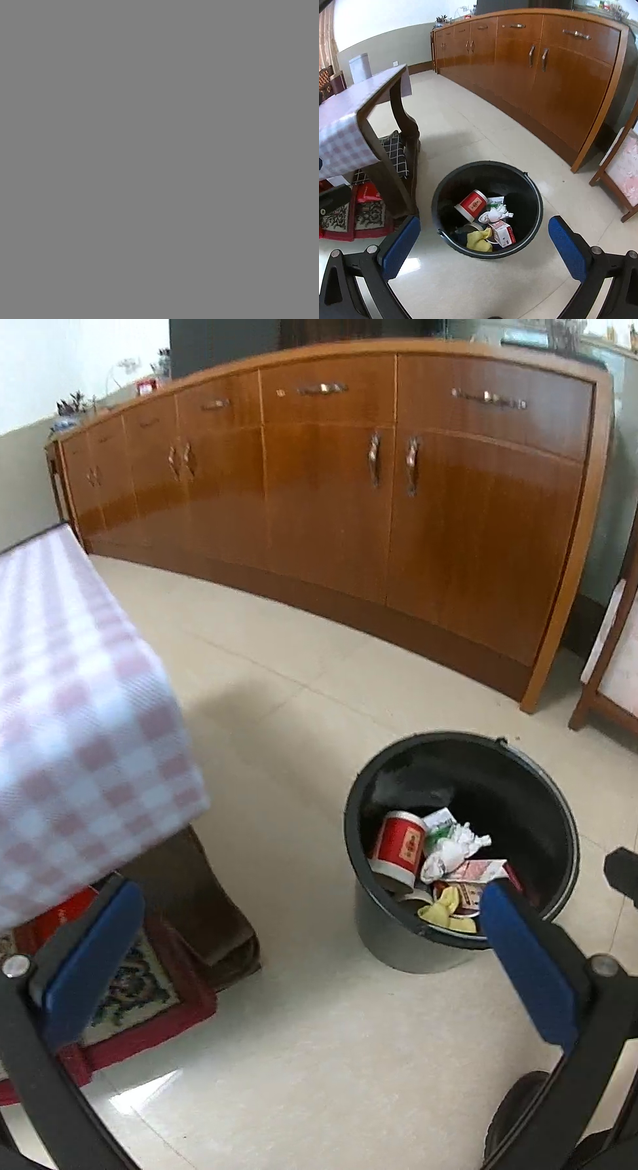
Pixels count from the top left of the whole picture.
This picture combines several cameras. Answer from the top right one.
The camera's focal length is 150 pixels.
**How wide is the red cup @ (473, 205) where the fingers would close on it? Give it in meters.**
0.081 meters

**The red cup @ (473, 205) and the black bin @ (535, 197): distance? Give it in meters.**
About 0.164 meters.

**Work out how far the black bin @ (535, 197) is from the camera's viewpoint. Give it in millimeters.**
Depth: 339 millimeters.

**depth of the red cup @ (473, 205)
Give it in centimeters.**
Close to 40.7 centimeters.

